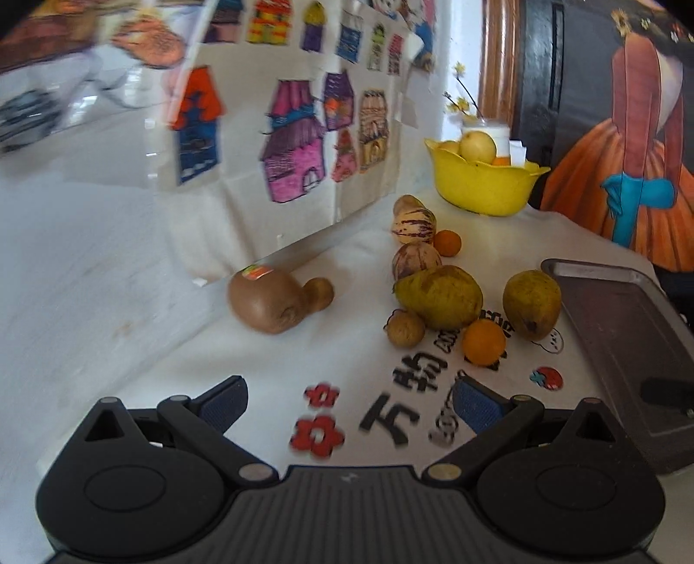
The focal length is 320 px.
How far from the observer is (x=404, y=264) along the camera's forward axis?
0.29 m

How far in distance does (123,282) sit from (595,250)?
623 mm

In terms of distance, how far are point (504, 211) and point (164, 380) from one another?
51.0cm

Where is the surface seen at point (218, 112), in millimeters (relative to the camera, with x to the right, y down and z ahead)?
(-91, -131, 183)

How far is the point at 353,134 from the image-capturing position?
318mm

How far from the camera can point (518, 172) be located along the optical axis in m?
0.40

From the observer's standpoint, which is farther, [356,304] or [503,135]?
[503,135]

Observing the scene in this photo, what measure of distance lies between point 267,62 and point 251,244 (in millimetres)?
148

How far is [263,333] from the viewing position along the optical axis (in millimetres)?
243

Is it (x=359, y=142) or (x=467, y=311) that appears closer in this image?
(x=467, y=311)

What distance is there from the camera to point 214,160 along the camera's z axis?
199mm

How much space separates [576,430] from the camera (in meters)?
0.06

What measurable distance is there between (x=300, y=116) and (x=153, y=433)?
265mm

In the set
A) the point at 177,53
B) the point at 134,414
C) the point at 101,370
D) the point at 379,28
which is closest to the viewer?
the point at 134,414

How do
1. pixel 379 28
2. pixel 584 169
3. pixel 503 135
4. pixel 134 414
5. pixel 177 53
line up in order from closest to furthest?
pixel 134 414 < pixel 177 53 < pixel 379 28 < pixel 503 135 < pixel 584 169

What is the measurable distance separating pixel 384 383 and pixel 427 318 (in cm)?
6.4

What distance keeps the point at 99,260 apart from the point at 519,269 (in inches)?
16.21

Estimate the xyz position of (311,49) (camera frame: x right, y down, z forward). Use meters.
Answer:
(-0.033, -0.219, 0.216)

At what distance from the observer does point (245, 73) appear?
0.18 m

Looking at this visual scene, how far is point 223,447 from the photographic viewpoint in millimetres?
68

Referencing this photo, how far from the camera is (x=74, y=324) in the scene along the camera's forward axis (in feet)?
0.48

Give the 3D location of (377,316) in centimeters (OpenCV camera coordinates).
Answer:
(2.3, 1.3, 27.0)

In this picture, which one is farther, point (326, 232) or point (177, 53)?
point (326, 232)
